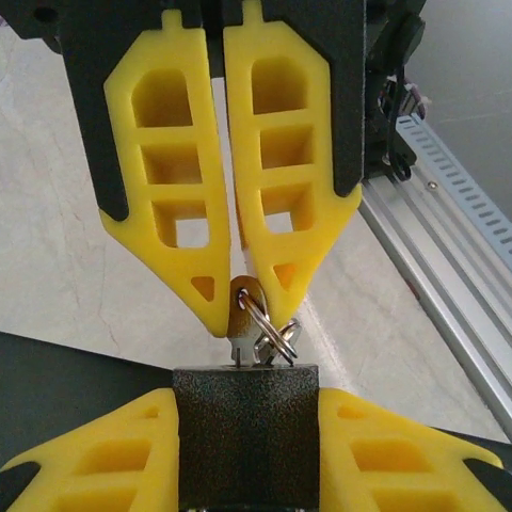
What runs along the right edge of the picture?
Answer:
A silver metal rail
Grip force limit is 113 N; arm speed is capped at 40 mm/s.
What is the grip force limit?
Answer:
The grip force limit is 113 N.
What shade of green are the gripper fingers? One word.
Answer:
Yellow
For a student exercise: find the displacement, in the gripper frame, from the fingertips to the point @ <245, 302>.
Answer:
1mm to the left, then 22mm up, then 12mm forward
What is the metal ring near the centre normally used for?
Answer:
Holding keys together
